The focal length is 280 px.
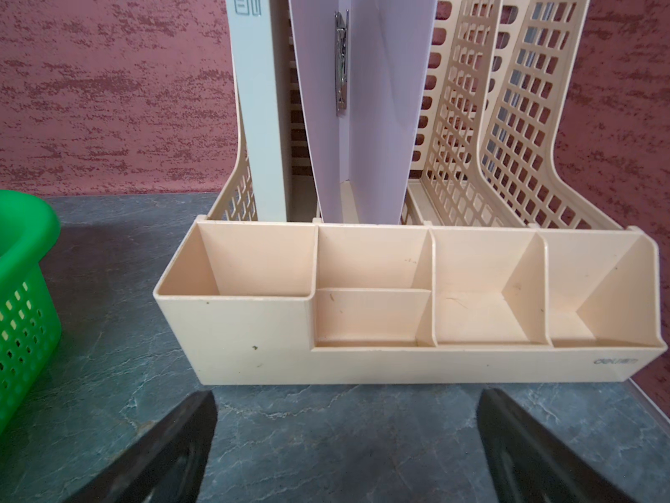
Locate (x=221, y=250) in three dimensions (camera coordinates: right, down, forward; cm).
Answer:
(-8.1, -0.1, 20.3)

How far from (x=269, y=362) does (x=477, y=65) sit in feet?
1.116

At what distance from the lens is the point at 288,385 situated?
0.210 meters

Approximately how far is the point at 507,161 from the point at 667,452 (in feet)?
0.980

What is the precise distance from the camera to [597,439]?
18.6 centimetres

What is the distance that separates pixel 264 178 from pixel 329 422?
157mm

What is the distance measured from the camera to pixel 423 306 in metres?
0.198

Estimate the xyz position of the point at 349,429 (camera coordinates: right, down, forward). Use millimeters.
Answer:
(10, 111, 190)

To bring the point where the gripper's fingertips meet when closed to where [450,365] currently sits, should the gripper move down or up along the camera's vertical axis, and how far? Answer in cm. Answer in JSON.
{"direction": "down", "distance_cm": 2.2}

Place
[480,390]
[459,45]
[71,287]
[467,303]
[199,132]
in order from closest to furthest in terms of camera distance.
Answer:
[480,390], [467,303], [71,287], [459,45], [199,132]

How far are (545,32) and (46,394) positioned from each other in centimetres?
57.0

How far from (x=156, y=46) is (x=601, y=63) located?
489 millimetres

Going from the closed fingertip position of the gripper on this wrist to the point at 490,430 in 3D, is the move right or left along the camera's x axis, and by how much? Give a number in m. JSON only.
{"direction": "right", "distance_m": 0.046}

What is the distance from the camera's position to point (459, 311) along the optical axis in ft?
0.744

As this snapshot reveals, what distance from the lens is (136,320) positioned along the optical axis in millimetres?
247

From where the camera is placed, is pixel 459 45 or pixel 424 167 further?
pixel 424 167

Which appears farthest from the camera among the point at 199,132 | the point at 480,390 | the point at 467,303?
the point at 199,132

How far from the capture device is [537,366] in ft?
0.637

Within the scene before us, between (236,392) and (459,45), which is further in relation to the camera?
(459,45)

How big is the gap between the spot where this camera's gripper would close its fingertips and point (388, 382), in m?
0.122

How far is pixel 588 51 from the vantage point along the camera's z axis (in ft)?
0.951

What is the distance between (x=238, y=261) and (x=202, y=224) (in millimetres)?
34

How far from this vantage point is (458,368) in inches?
7.63

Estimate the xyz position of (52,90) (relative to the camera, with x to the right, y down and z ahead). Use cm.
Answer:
(-34.5, -18.3, 35.0)

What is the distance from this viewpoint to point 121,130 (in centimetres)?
38.6

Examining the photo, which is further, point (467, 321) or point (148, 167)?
point (148, 167)

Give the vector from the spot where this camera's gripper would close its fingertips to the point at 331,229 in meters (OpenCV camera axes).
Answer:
(-0.005, -0.064, 0.096)
